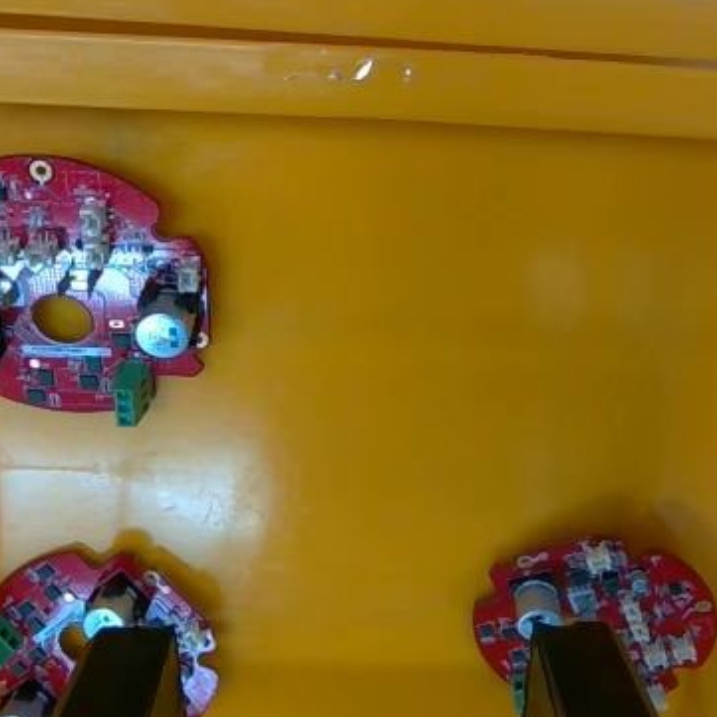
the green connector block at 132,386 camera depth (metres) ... 0.24
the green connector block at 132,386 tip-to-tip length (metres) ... 0.02
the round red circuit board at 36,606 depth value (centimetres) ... 29
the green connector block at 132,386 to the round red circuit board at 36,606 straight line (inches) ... 4
